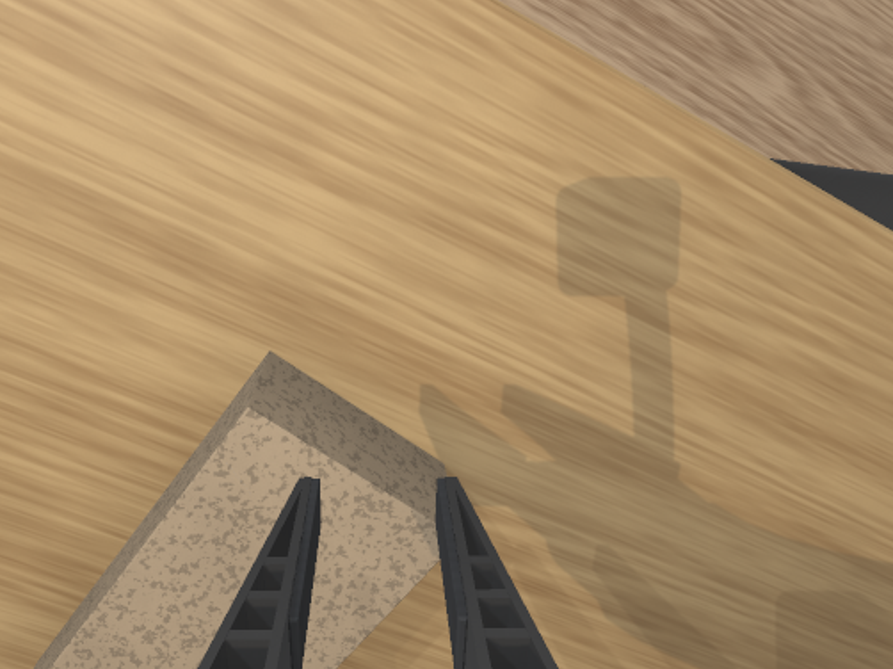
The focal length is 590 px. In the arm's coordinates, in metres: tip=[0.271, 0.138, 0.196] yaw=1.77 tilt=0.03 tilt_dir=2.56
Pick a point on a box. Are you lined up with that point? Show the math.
Box: at (216, 550)
Going straight down, the gripper lands at: (372, 331)
Offset right in the image ≈ -0.065 m
Offset up in the image ≈ -0.074 m
Image right, in the arm's axes = (cos(yaw), sin(yaw)) = (cos(1.77), sin(1.77)) = (-0.198, 0.980)
Image up, in the arm's axes = (-sin(yaw), cos(yaw)) = (-0.980, -0.198)
Move = offset right × image right + offset up × image up = -0.065 × (-0.198, 0.980) + (-0.074) × (-0.980, -0.198) = (0.085, -0.049) m
New position = tip + move = (0.271, 0.138) + (0.085, -0.049) = (0.356, 0.089) m
Length of the move = √(0.085² + (-0.049)²) = 0.098 m
Lined up (within 0.02 m)? 0.098 ≥ 0.02, so no
